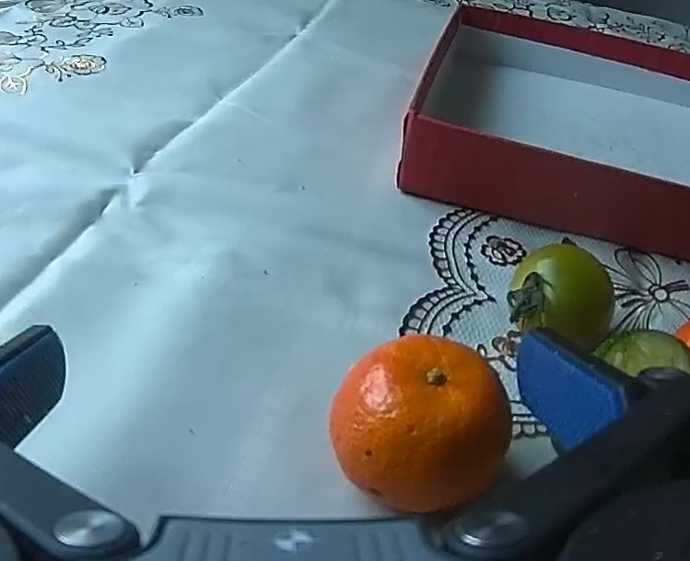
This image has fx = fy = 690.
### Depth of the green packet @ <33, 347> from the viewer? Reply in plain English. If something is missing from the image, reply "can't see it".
can't see it

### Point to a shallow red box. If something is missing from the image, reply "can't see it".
<680, 216>

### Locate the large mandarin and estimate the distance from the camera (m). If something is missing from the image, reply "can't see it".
<421, 435>, 0.15 m

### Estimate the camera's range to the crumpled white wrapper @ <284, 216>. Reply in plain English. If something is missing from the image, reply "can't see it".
can't see it

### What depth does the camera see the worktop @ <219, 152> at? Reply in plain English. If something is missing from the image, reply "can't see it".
The distance between the lens and the worktop @ <219, 152> is 0.29 m.

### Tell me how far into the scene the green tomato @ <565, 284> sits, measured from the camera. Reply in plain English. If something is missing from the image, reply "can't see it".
The green tomato @ <565, 284> is at a depth of 0.20 m.

